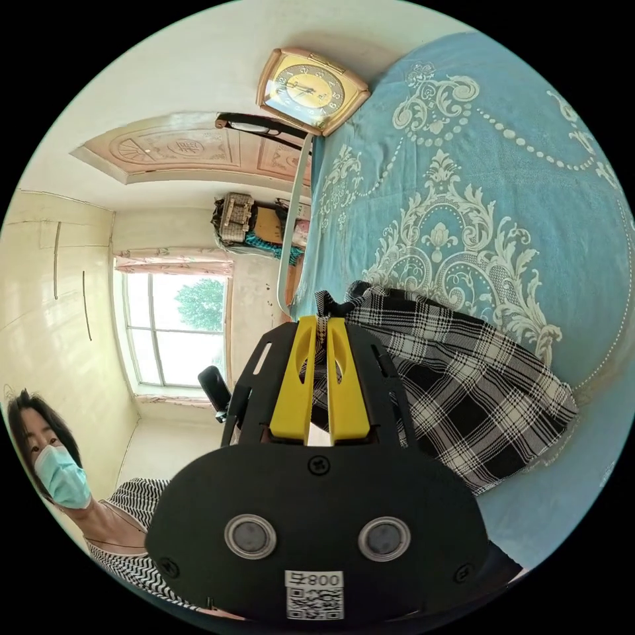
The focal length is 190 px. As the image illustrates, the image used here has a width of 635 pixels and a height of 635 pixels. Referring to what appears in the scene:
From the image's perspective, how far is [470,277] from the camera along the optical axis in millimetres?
181

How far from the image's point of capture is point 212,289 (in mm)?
2589

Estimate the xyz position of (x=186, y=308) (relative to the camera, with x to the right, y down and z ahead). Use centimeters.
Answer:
(-218.1, -22.3, 255.4)

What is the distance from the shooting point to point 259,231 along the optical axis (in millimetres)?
1846

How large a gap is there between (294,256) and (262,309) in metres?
1.07

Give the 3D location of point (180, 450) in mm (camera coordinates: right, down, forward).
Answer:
(-2615, 2386, 2359)

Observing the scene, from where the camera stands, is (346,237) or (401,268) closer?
(401,268)

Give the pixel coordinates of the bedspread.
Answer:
[496,165]

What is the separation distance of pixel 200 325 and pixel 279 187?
2.43m

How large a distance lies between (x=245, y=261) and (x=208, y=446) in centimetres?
341.5

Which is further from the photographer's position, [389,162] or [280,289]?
[280,289]

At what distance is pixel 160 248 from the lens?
1943mm

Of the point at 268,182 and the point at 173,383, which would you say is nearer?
the point at 268,182

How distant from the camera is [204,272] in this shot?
2.29 metres

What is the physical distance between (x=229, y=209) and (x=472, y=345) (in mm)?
2102

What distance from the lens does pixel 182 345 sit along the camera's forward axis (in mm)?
2748

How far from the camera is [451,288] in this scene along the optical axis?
20.7 centimetres

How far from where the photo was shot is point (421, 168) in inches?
8.89

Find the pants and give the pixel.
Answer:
(463,397)
